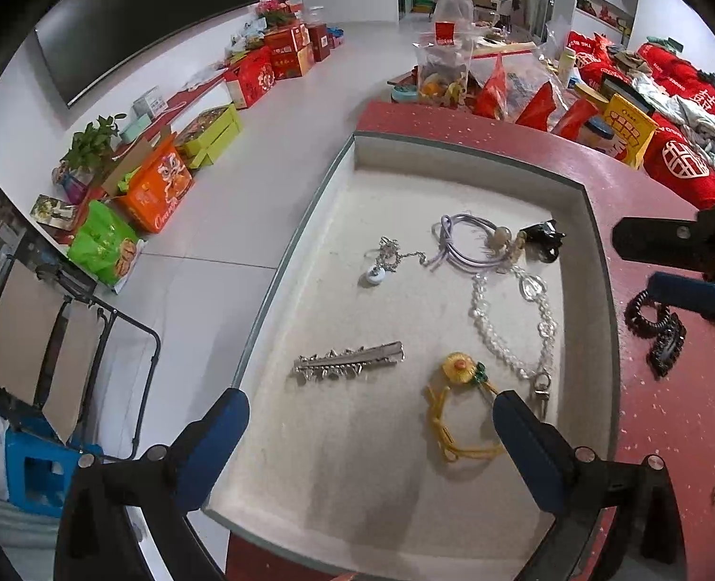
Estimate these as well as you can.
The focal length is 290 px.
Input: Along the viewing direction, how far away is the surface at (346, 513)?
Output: 4.9 inches.
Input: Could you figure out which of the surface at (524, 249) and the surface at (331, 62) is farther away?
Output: The surface at (331, 62).
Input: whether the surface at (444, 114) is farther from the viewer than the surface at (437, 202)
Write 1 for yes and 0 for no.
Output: 1
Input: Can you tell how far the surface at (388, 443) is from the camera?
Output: 5.6 inches.
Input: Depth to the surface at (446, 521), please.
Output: 4.6 inches.
